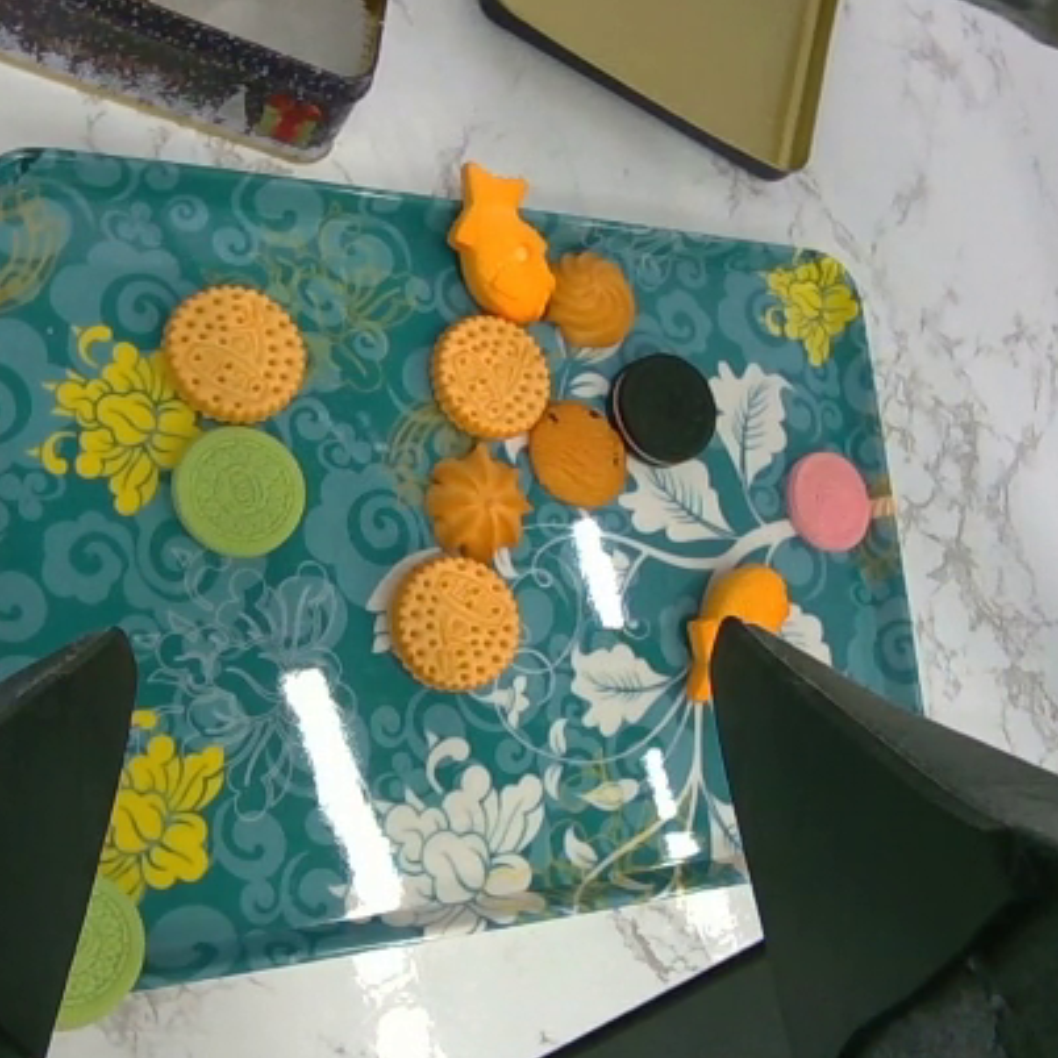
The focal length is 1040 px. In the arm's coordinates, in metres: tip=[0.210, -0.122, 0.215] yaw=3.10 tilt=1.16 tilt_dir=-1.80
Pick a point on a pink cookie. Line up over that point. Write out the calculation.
Pink cookie: pixel (825, 488)
Going straight down, the gripper lands at: (184, 717)
Error right in the picture ~ 0.270 m
Error up in the picture ~ 0.102 m
Picture right, in the arm's axes = (cos(yaw), sin(yaw)) = (cos(3.10), sin(3.10)) = (-0.999, 0.042)
Picture up, in the arm's axes = (-sin(yaw), cos(yaw)) = (-0.042, -0.999)
Move = error right * picture right + error up * picture up = 0.270 * (-0.999, 0.042) + 0.102 * (-0.042, -0.999) = (-0.274, -0.091) m
New position = tip + move = (0.210, -0.122) + (-0.274, -0.091) = (-0.064, -0.213) m
Length of the move = sqrt((-0.274)**2 + (-0.091)**2) = 0.289 m
Lined up already (within 0.02 m)? 0.289 >= 0.02, so no
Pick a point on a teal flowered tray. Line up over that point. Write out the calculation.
Teal flowered tray: pixel (317, 806)
Going straight down, the gripper lands at: (184, 717)
Error right in the picture ~ 0.046 m
Error up in the picture ~ -0.028 m
Picture right, in the arm's axes = (cos(yaw), sin(yaw)) = (cos(3.10), sin(3.10)) = (-0.999, 0.042)
Picture up, in the arm's axes = (-sin(yaw), cos(yaw)) = (-0.042, -0.999)
Move = error right * picture right + error up * picture up = 0.046 * (-0.999, 0.042) + (-0.028) * (-0.042, -0.999) = (-0.045, 0.030) m
New position = tip + move = (0.210, -0.122) + (-0.045, 0.030) = (0.165, -0.092) m
Length of the move = sqrt((-0.045)**2 + 0.030**2) = 0.054 m
Lined up already (within 0.02 m)? 0.054 >= 0.02, so no
